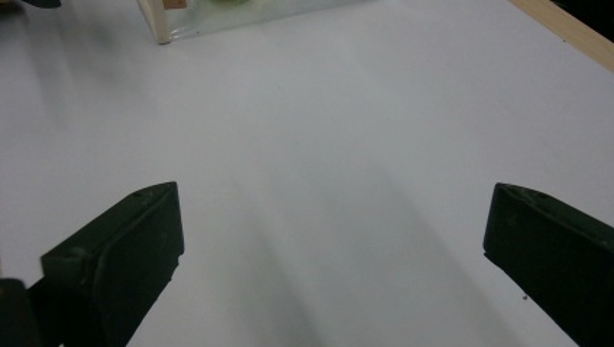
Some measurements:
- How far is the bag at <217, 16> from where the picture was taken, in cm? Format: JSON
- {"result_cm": 29.5}
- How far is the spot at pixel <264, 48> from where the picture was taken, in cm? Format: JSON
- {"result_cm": 27.8}
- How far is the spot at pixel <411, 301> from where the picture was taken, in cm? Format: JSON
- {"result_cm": 18.2}
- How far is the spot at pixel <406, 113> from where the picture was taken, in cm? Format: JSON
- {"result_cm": 25.4}
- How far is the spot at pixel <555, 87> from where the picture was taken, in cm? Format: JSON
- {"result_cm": 28.6}
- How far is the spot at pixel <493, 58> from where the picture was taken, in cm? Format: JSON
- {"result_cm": 29.9}
